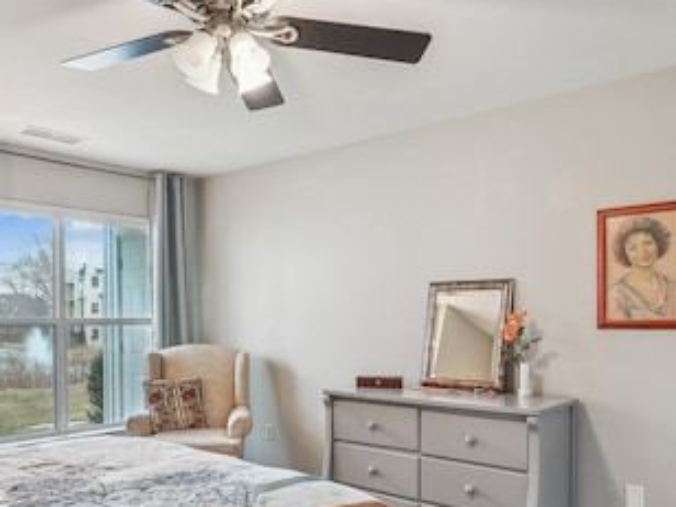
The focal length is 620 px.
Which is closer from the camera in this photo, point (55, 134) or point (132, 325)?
point (55, 134)

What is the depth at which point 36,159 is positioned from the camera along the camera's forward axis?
4310 mm

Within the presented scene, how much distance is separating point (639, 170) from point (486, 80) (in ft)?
2.83

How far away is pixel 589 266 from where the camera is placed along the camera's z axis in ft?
10.7

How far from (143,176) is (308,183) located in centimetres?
140

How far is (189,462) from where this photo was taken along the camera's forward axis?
2.16m

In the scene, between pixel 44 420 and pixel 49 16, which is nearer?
pixel 49 16

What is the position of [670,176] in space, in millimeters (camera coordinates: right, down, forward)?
(1550, -336, 3089)

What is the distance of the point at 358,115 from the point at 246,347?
207 cm

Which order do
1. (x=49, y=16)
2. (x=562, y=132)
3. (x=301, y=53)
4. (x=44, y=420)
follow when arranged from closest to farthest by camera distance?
(x=49, y=16)
(x=301, y=53)
(x=562, y=132)
(x=44, y=420)

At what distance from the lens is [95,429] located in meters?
4.42

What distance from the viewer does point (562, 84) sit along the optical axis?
331 centimetres

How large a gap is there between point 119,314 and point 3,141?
1.48 meters

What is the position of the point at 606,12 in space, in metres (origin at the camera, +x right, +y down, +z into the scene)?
(1.01, -0.89, 2.56)

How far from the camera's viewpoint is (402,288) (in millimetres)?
3959

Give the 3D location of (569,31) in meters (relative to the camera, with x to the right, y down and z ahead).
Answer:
(0.93, -0.88, 2.71)

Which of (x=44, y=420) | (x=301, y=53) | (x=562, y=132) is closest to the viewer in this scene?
(x=301, y=53)

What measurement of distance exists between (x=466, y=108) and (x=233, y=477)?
8.26ft

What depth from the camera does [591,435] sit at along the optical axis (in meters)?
3.14

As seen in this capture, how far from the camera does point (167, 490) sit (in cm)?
179

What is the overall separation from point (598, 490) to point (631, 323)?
853 millimetres

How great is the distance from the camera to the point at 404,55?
212 cm

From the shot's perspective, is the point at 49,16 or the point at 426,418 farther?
the point at 426,418
